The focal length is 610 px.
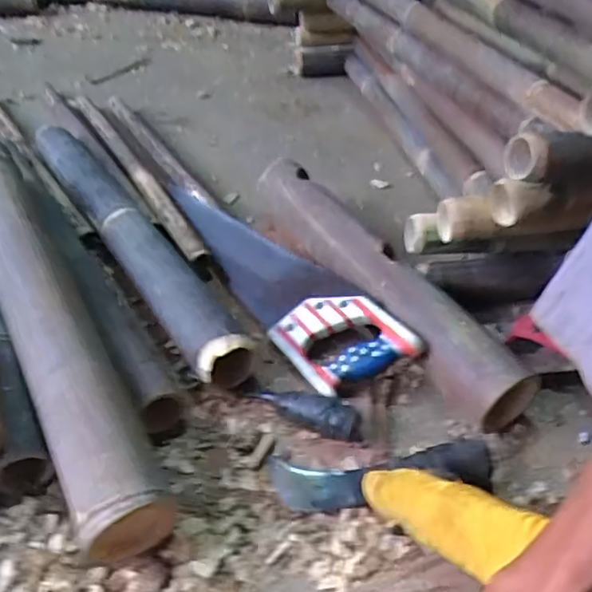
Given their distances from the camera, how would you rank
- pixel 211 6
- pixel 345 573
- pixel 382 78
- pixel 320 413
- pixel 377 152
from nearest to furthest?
pixel 345 573 < pixel 320 413 < pixel 377 152 < pixel 382 78 < pixel 211 6

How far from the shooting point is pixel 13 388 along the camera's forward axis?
58.6 cm

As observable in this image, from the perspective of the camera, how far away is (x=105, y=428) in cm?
50.0

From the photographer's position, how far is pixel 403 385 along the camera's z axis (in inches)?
26.57

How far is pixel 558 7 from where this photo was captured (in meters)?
0.793

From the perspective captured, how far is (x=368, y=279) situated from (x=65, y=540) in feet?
1.352

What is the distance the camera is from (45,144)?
1008 millimetres

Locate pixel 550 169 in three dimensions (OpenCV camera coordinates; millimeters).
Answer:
(242, -120, 583)

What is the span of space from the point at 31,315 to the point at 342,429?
32.6 cm

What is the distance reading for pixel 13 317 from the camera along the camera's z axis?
0.632 meters

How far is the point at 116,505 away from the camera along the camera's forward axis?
0.461m

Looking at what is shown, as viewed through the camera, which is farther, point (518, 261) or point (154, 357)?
point (518, 261)

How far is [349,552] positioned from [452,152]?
0.614 meters

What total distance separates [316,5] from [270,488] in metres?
1.091

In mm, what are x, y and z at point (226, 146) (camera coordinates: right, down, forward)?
(-129, -277, 1136)

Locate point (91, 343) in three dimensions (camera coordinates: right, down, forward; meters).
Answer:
(-0.195, 0.045, 0.583)

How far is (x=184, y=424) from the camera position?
61.6 cm

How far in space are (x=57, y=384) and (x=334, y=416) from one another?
0.256 meters

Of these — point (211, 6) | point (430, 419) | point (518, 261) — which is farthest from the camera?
point (211, 6)

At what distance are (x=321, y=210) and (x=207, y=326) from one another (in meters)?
0.266

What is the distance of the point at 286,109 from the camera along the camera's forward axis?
4.033 feet

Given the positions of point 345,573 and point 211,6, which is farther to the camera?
point 211,6

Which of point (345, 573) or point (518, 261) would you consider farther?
point (518, 261)
